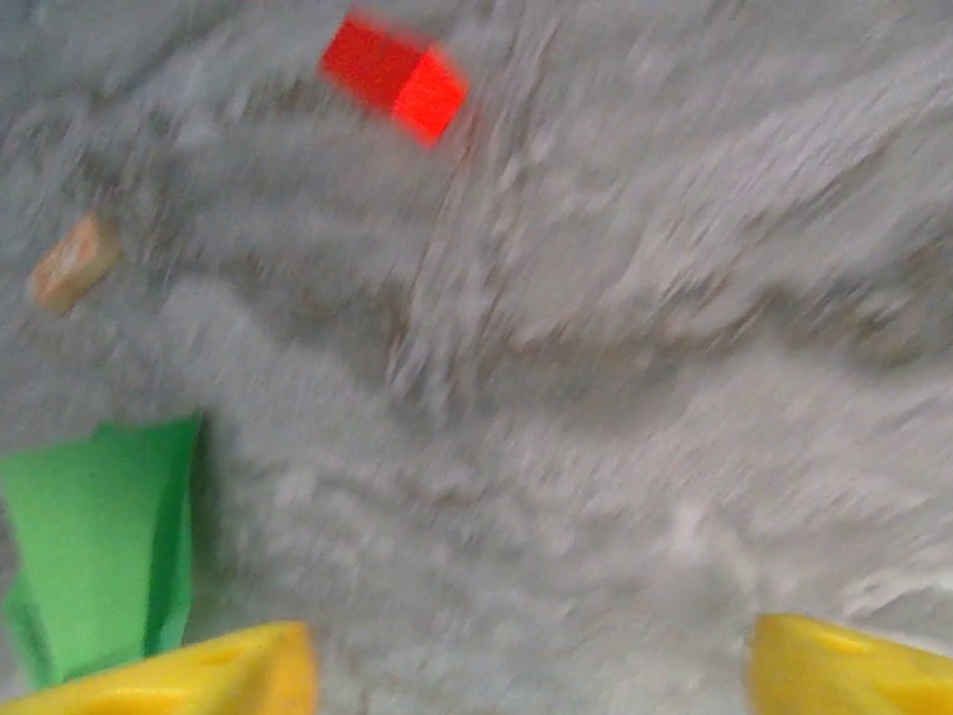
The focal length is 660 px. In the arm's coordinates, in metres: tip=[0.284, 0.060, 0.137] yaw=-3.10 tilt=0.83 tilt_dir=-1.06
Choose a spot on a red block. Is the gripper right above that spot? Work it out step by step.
Red block: pixel (394, 76)
Where the gripper would land: (712, 612)
Error right in the picture ≈ -0.101 m
Error up in the picture ≈ 0.212 m
Picture right, in the arm's axes = (cos(yaw), sin(yaw)) = (cos(-3.10), sin(-3.10)) = (-0.999, -0.042)
Picture up, in the arm's axes = (-sin(yaw), cos(yaw)) = (0.042, -0.999)
Move = error right · picture right + error up · picture up = -0.101 · (-0.999, -0.042) + 0.212 · (0.042, -0.999) = (0.110, -0.208) m
Goal = tip + move = (0.284, 0.060) + (0.110, -0.208) = (0.394, -0.148) m
Length of the move = √(0.110² + (-0.208)²) = 0.235 m
Lined up (within 0.02 m)? 0.235 ≥ 0.02, so no
